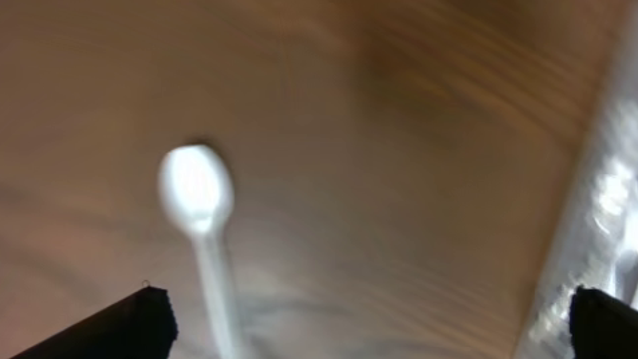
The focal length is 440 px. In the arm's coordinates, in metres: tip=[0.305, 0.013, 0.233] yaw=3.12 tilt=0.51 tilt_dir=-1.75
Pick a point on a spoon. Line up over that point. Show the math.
Spoon: pixel (197, 197)
Where the gripper would land: (341, 217)
Gap right in the picture: about -0.108 m
Gap up in the picture: about 0.015 m
Picture right, in the arm's axes = (cos(yaw), sin(yaw)) = (cos(3.12), sin(3.12)) = (-1.000, 0.022)
Picture up, in the arm's axes = (-sin(yaw), cos(yaw)) = (-0.022, -1.000)
Move = gap right * picture right + gap up * picture up = -0.108 * (-1.000, 0.022) + 0.015 * (-0.022, -1.000) = (0.108, -0.017) m
Target = tip + move = (0.305, 0.013) + (0.108, -0.017) = (0.413, -0.004) m
Distance to move = sqrt(0.108^2 + (-0.017)^2) = 0.109 m
Lined up to begin with (within 0.02 m)? 0.109 >= 0.02, so no
